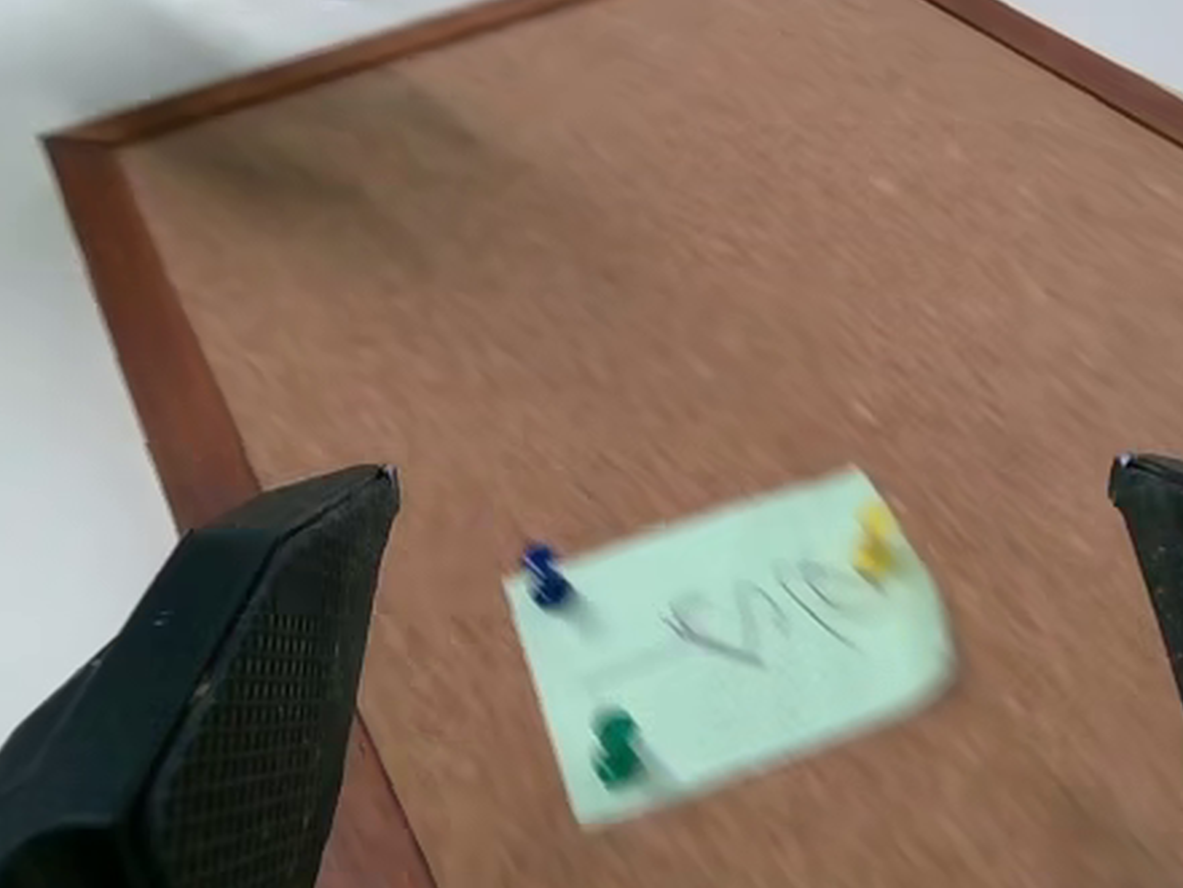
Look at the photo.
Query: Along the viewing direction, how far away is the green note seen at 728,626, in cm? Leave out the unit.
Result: 19.2
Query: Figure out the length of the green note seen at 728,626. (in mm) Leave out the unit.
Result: 75
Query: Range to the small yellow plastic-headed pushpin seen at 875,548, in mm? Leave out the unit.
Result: 201
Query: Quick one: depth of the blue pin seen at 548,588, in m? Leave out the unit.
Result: 0.194
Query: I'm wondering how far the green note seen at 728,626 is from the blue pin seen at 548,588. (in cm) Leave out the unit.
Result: 3.4
